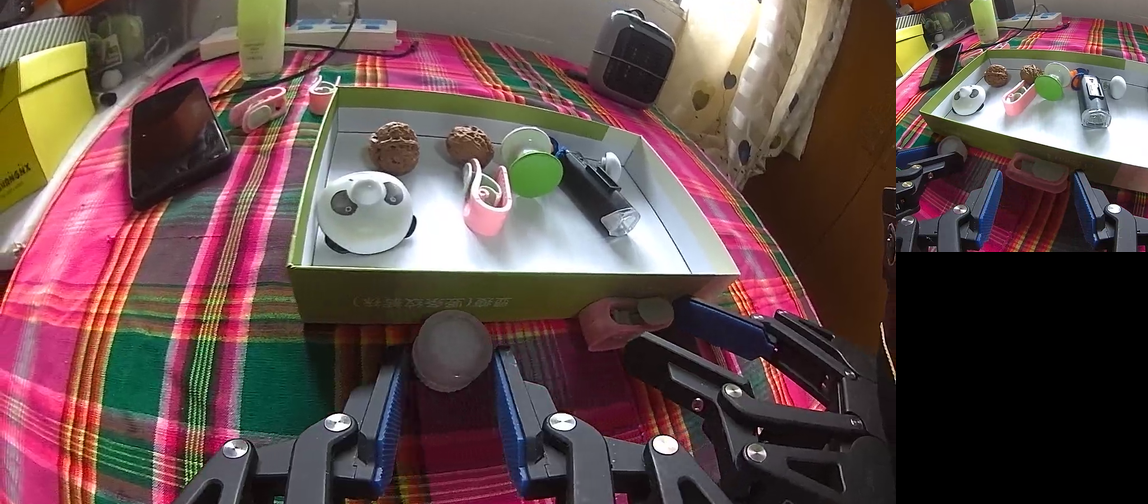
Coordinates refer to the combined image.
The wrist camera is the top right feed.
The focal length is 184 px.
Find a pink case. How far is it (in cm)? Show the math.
Position in the image: (1038, 172)
Endpoints: (1007, 164), (1067, 182)
Apparent size = sqrt((1067 - 1007)**2 + (182 - 164)**2) = 63 px
True size ~ 4.7 cm
Depth = focal length * true size / apparent size = 184 * 4.7 / 63 = 13.7 cm
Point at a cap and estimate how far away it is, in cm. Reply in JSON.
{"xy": [950, 146], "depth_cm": 16.1}
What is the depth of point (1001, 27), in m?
0.435
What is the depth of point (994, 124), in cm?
19.4
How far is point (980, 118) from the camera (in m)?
0.205
